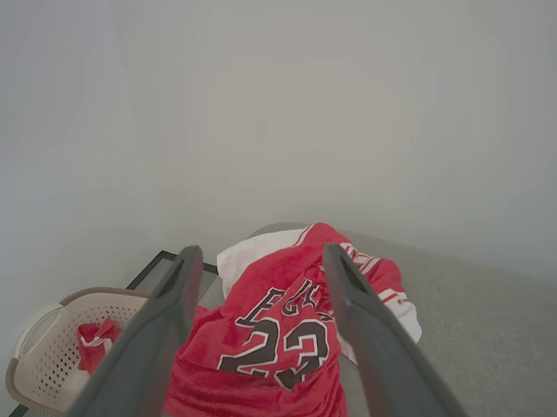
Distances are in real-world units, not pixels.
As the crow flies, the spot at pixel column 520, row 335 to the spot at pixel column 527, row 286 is 108 millimetres.
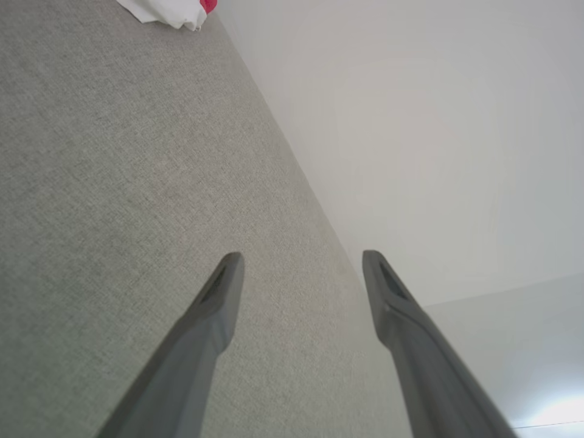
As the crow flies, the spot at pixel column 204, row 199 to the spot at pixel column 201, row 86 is 113 millimetres.
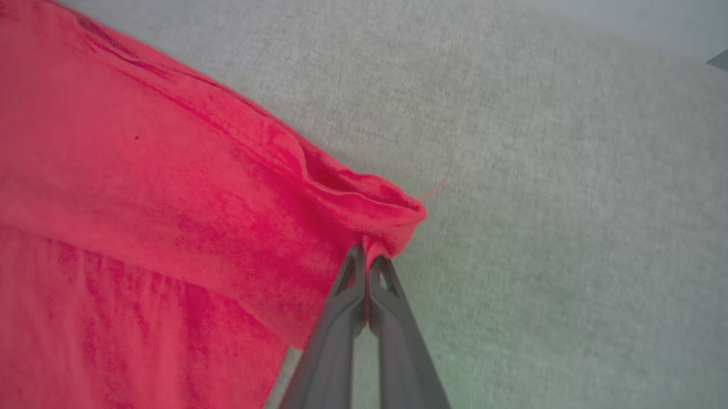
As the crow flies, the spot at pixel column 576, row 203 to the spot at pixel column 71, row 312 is 230 millimetres.
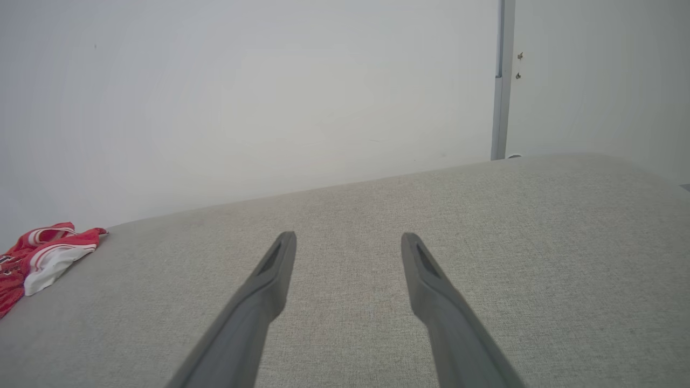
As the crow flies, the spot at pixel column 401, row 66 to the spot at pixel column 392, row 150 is 171 millimetres.
